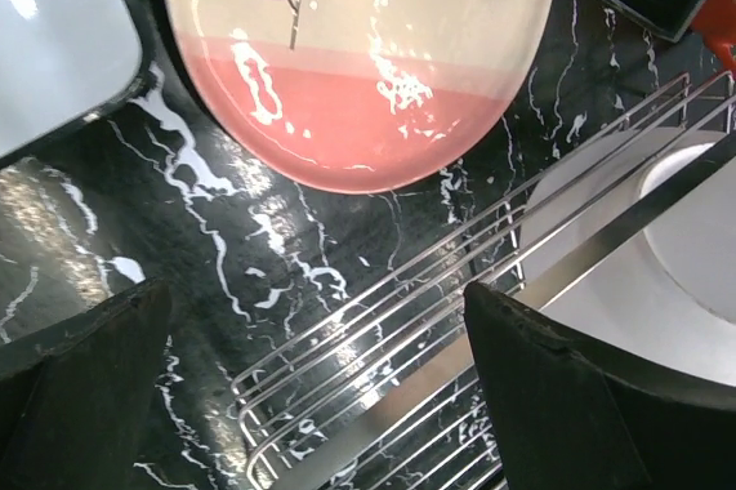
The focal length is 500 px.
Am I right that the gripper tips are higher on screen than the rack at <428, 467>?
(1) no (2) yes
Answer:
2
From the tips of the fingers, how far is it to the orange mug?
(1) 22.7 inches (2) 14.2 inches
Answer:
2
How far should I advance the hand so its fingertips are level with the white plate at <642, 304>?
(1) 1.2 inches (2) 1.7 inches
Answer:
2
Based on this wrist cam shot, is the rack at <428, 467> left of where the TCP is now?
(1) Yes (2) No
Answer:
2
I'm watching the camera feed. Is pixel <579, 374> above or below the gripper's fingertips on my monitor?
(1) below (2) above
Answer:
1
